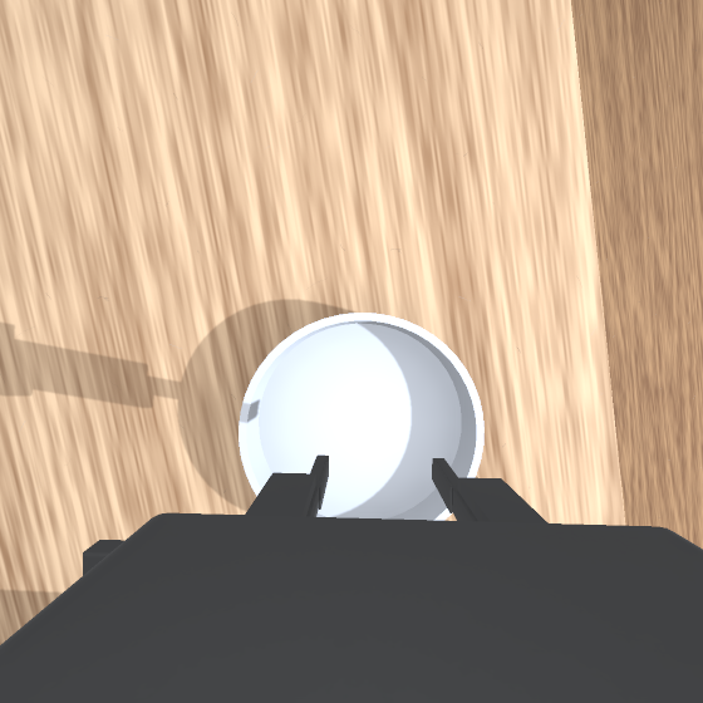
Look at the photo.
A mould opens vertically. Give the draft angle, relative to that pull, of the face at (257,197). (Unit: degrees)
90 deg

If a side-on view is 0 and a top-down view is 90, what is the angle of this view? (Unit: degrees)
85 deg

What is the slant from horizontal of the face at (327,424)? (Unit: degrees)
0 deg

